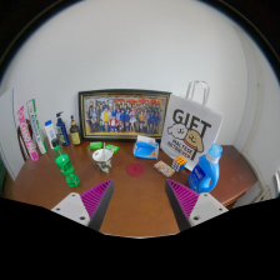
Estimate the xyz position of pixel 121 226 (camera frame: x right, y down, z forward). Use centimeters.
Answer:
(-6.6, 31.4, 29.3)

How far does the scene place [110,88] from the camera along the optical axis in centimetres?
65.8

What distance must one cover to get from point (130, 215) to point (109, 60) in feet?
2.789

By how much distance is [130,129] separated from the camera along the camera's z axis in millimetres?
738

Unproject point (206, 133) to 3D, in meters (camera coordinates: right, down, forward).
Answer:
(0.302, -0.030, 0.430)

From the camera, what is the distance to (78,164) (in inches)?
21.11

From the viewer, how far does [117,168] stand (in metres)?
0.550

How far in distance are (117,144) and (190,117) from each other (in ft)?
1.615

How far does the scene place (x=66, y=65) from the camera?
50.9cm

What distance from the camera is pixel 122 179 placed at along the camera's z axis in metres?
0.493

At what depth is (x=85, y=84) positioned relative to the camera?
0.620 metres

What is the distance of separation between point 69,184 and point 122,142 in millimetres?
452

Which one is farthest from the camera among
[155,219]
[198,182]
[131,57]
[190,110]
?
[131,57]

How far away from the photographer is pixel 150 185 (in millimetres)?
470

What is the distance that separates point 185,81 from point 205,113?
39.0 cm

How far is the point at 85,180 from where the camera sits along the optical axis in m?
0.454

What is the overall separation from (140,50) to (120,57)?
13.8cm

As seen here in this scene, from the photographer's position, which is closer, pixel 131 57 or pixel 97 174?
pixel 97 174

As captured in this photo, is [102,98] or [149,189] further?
[102,98]

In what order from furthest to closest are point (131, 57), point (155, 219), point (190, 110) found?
point (131, 57) → point (190, 110) → point (155, 219)

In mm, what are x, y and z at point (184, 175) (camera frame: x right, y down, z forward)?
(235, 191, 526)

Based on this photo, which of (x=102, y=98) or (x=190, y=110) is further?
(x=102, y=98)

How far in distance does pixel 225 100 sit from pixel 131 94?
843 millimetres
